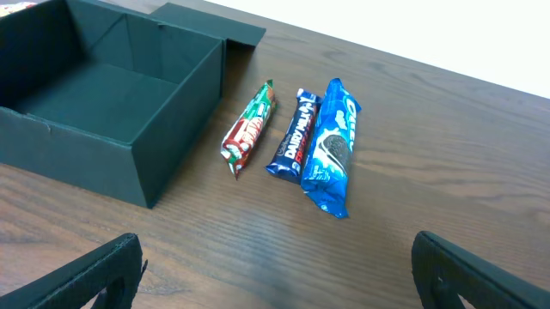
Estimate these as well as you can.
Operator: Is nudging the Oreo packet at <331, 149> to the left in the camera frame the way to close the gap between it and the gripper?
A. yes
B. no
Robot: A.
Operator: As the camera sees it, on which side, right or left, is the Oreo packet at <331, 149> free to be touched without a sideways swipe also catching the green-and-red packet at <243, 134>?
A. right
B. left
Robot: A.
